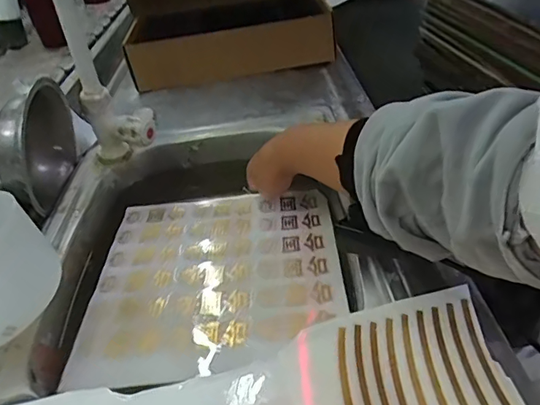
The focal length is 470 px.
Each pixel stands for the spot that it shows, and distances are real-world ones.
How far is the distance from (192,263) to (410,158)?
1.013 ft

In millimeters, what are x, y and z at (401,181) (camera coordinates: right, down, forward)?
(84, -13, 300)

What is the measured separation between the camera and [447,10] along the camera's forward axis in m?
2.13

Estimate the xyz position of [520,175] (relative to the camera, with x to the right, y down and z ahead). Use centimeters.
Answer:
(13.1, -1.4, 24.1)

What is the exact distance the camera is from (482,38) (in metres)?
1.80

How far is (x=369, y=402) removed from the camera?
301 mm

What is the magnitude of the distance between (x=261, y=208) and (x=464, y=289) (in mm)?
291

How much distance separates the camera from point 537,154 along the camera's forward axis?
22.6cm

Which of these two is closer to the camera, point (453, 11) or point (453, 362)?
point (453, 362)

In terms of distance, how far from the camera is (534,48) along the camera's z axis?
1.53m

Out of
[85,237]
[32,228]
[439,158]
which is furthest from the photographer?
[85,237]

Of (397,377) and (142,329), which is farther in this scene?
(142,329)

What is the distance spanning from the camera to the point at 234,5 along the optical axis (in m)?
0.99

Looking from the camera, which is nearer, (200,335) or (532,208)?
(532,208)

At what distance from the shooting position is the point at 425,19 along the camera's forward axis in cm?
230.0

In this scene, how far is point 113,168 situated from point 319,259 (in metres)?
0.32

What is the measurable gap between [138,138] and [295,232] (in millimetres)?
233

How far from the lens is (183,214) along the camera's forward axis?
0.61m

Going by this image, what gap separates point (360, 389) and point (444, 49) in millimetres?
2145

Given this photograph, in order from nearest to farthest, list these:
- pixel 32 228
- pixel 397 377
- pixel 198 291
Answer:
pixel 397 377 → pixel 32 228 → pixel 198 291

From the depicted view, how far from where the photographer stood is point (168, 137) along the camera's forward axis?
706 mm

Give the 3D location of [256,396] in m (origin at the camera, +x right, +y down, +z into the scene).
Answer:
(-0.009, 0.126, 0.310)

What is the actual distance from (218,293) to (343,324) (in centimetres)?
16.7
